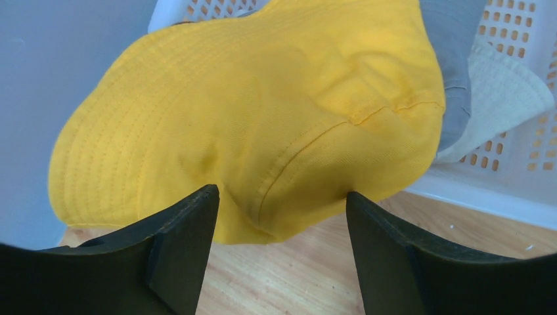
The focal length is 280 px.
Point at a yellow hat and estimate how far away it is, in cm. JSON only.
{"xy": [277, 104], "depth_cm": 14.7}
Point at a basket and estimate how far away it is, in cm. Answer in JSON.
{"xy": [515, 154], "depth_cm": 24.8}
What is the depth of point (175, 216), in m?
0.100
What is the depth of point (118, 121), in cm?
16.8
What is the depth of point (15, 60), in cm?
23.5
